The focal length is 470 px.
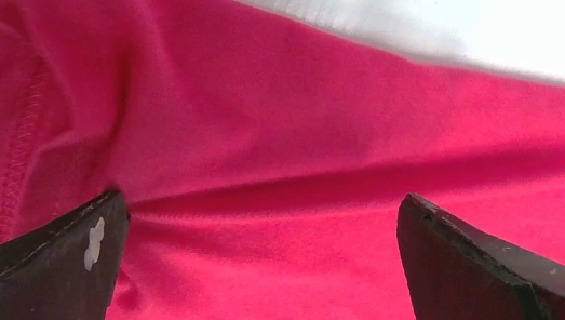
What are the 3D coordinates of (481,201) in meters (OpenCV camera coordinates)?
(0.080, 0.017, 0.194)

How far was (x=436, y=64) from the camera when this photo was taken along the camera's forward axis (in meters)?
0.165

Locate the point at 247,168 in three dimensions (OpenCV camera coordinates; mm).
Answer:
(-12, 3, 158)

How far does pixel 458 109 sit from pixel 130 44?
4.65 inches

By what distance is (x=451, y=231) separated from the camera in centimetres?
11.2

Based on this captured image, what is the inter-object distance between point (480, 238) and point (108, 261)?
9.9cm

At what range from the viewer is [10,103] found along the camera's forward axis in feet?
0.418

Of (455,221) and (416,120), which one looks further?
(416,120)

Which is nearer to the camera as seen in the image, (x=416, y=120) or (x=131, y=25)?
(x=131, y=25)

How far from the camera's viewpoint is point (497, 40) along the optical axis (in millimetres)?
168

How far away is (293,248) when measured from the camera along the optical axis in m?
0.176

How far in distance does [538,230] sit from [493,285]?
143 millimetres

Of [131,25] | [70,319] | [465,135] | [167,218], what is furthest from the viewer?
[465,135]

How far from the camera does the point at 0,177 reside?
0.441 feet

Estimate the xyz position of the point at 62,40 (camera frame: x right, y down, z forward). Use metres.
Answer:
(-0.061, -0.033, 0.124)

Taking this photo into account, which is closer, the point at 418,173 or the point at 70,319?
the point at 70,319

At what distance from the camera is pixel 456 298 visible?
0.106 m

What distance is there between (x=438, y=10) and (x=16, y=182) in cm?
14.5

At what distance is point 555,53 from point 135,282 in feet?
0.580

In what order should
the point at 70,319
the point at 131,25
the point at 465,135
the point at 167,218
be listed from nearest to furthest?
the point at 70,319 → the point at 131,25 → the point at 167,218 → the point at 465,135

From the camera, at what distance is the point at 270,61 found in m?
0.146

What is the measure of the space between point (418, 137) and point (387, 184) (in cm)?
2.1

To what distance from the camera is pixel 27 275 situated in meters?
0.087
